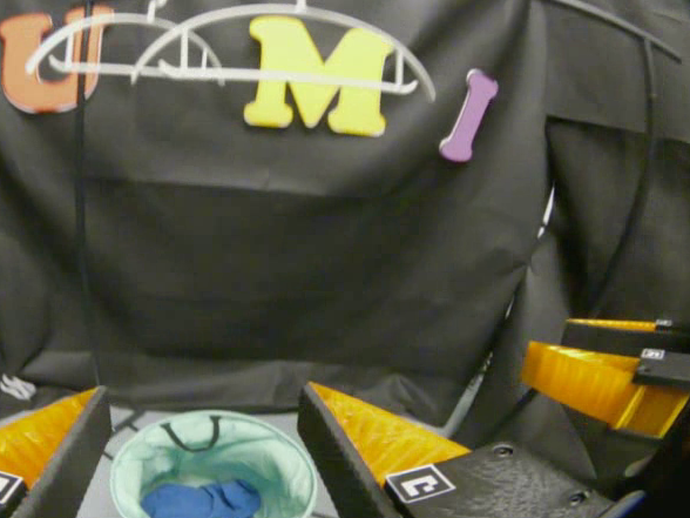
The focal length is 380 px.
Input: Find the real distance, not the image one, between the blue clothes seen at (202, 509) and the black cloth wall seen at (224, 273). [inches] Just the number.
Output: 25.8
Input: The black cloth wall seen at (224, 273) or the blue clothes seen at (202, 509): which one is nearer the camera?
Output: blue clothes
Input: Camera distance of the laundry hamper seen at (283, 472)? [inches] Just the number.
Output: 23.7
Input: how far away is the surface at (283, 394) from the camera in this shot
[inches] Just the number.
Output: 45.2
Input: Of the two, the surface at (437, 170) and the surface at (184, 138), which one is farther back?
Output: surface at (437, 170)
